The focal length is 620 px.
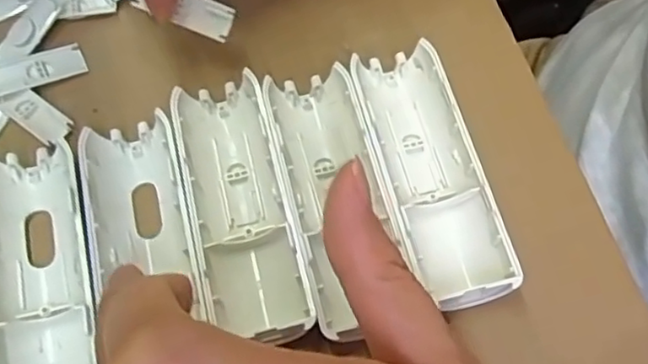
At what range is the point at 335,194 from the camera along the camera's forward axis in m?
0.154

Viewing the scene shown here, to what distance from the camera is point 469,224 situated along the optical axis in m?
0.214

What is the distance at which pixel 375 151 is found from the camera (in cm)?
21.4

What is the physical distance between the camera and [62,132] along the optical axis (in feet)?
0.760

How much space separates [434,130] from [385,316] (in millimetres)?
100

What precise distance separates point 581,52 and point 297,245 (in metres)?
0.249

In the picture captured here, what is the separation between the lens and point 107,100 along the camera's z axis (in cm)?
24.2

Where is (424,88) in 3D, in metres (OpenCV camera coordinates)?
(0.038, -0.035, 0.235)

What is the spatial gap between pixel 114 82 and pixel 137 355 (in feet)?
0.517

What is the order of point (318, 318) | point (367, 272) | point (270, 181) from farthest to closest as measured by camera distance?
1. point (270, 181)
2. point (318, 318)
3. point (367, 272)

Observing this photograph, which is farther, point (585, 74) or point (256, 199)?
point (585, 74)

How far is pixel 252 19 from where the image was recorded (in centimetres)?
25.7

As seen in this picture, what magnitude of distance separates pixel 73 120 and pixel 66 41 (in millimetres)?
37

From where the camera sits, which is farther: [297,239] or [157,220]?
[157,220]

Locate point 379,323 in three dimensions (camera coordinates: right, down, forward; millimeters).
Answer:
(13, 33, 147)

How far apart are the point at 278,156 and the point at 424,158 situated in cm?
5.5

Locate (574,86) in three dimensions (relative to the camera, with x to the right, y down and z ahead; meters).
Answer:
(0.138, -0.053, 0.344)

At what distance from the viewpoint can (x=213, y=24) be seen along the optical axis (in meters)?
0.224

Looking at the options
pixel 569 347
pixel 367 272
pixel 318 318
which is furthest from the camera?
pixel 569 347

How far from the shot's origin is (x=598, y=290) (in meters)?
0.269

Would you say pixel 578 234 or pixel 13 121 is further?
pixel 578 234

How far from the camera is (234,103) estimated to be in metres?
0.235
